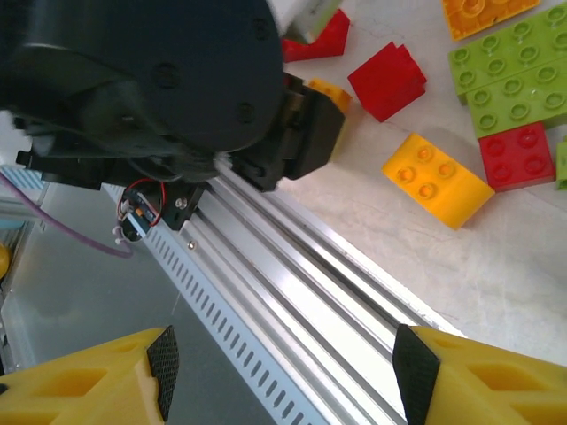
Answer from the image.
Q: If this photo were mirrored horizontally, on which side of the lime green brick seen at (x=532, y=43) would the gripper appear, left or right?
A: Right
Q: In a top-bottom mirrored copy of this photo, which side shows the lime green brick seen at (x=532, y=43), left or right?
A: Right
Q: In the camera's view, which way, right or left, should the yellow curved brick seen at (x=422, y=170) be pushed to move it toward the gripper?
A: Left
Q: If I flick the yellow curved brick seen at (x=422, y=170) sideways toward whichever left-or-right border of the image is farthest, does it go right or left?
A: Left
